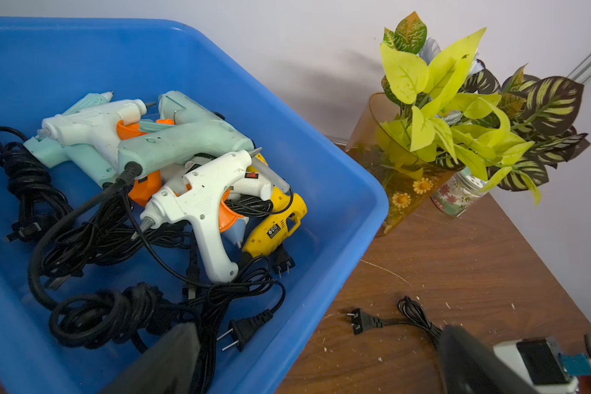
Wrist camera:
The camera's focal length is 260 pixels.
Q: A person faces the camera. To push the white glue gun at x=195, y=208 toward the plug at x=364, y=322, which way should they slide it, their right or left?
A: Left
Q: Which way, right or left in the camera's view, would the plug at x=364, y=322 move if kicked on the side turned away from the white glue gun at x=195, y=208?
A: Left
